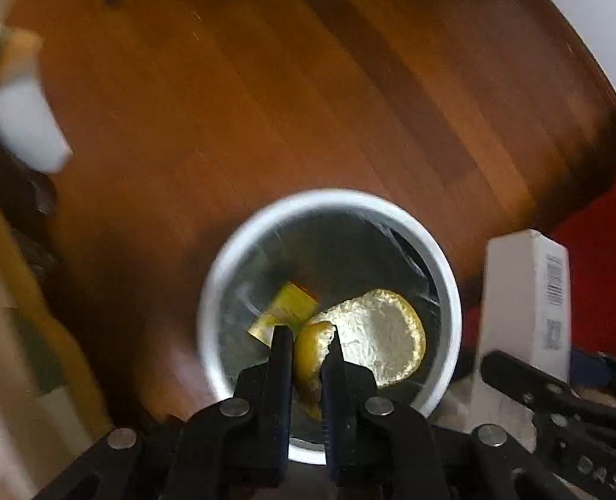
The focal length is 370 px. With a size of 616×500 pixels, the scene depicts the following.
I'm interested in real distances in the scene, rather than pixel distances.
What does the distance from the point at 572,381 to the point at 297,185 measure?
1.734 ft

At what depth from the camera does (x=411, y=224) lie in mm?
343

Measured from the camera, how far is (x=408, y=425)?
0.233 feet

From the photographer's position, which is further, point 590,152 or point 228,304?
point 590,152

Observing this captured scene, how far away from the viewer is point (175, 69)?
1.953 feet

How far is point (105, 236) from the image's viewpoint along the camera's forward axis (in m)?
0.522

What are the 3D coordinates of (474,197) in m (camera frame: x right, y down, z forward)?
(0.357, -0.111, 0.718)

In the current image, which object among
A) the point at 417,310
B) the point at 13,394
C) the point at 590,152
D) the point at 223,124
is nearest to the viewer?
the point at 13,394

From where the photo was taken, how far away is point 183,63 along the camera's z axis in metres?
0.601

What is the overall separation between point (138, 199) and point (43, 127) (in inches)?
7.94

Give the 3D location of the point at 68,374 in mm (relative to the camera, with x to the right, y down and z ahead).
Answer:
(-191, 101, 232)

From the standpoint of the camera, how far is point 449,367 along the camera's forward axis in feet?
1.081

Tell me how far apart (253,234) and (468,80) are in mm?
777

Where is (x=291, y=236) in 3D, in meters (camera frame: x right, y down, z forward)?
(-0.017, -0.014, 0.377)

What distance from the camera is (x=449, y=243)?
681mm

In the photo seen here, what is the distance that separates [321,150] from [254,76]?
0.197 meters

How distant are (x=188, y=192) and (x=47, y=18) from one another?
584mm

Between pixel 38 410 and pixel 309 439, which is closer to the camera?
pixel 38 410

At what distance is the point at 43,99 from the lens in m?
0.379

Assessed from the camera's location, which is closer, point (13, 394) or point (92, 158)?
point (13, 394)

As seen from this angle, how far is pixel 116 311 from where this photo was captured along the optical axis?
20.04 inches

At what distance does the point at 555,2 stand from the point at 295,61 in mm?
1293

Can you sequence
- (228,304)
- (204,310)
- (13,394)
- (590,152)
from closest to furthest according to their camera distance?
1. (13,394)
2. (204,310)
3. (228,304)
4. (590,152)
